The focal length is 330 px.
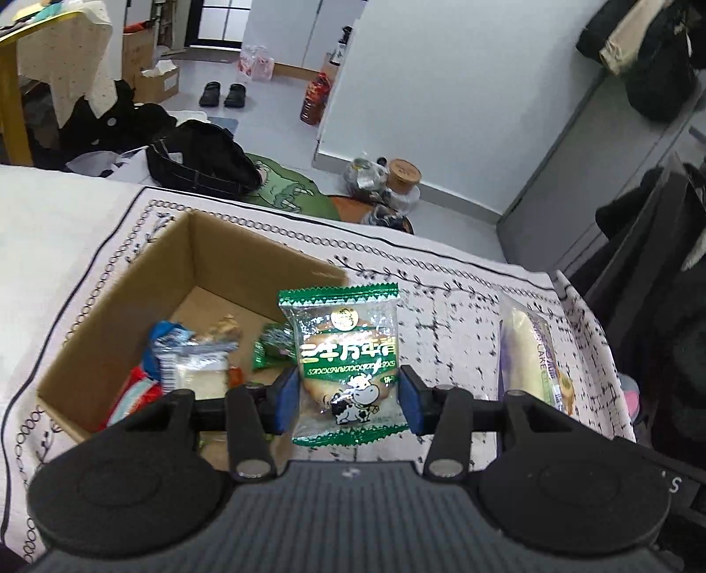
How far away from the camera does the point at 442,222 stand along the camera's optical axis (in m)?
1.312

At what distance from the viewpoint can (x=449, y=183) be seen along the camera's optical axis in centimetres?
131.4

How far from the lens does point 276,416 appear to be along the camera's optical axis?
0.311 ft

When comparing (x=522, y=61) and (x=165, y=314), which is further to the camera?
(x=522, y=61)

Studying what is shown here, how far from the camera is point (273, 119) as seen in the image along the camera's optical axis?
1.440 meters

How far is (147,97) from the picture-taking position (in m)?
1.193

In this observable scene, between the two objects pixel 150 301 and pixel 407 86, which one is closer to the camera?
pixel 150 301

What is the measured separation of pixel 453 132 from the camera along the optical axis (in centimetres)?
112.5

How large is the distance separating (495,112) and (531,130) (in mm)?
176

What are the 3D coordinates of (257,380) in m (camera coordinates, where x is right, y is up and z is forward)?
(-0.078, -0.072, 0.262)

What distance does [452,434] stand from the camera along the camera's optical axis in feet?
0.239

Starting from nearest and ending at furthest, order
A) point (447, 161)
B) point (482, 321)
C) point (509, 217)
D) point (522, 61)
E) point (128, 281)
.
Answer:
1. point (128, 281)
2. point (482, 321)
3. point (522, 61)
4. point (447, 161)
5. point (509, 217)

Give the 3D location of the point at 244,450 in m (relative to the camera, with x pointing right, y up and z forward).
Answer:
(-0.024, -0.036, 0.066)

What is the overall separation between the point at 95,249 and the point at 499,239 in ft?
4.890

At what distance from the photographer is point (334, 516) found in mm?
47

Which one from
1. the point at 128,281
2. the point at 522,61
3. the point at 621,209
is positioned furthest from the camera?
the point at 522,61

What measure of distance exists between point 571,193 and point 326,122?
97.6cm

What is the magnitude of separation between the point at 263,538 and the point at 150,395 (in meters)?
0.222

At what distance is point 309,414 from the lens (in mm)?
131

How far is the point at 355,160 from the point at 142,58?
4.346 ft

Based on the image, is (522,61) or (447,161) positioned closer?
(522,61)

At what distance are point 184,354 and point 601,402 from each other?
1.626ft

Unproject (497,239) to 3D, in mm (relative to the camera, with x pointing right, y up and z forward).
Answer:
(676, 255, 1391)
